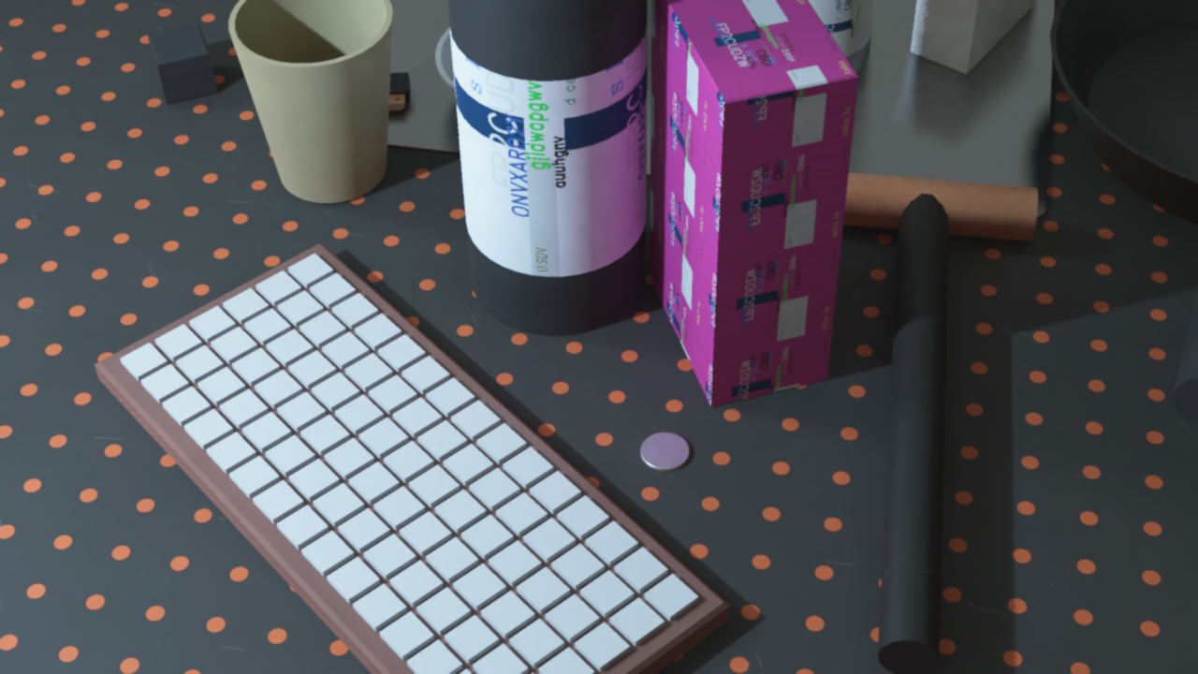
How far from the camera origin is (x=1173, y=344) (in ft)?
2.96

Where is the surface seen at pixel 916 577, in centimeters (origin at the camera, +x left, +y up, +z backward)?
(-13.1, -9.9, -77.0)

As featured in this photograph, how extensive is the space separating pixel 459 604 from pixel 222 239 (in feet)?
0.93

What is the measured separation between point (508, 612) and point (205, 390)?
19.4cm

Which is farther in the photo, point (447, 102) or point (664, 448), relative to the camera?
point (447, 102)

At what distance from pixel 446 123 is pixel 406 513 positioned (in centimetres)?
29.0

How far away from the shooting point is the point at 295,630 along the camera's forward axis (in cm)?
78.9

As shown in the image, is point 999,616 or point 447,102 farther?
point 447,102

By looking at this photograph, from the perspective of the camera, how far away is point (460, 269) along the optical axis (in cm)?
94.6

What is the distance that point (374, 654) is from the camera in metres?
0.76

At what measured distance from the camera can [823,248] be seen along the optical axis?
82.4cm

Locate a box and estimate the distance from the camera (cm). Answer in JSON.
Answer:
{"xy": [749, 187], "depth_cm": 78.5}

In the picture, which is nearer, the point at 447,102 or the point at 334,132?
the point at 334,132

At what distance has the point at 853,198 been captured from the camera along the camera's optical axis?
37.13 inches

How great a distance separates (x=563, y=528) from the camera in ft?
2.65

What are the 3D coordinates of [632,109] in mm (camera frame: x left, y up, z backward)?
(-15, 102, -837)

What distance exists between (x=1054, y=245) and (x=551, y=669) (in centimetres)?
36.9

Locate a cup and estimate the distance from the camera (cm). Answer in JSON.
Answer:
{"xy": [319, 100], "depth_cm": 92.1}

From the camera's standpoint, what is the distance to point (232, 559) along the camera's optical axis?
0.82 m
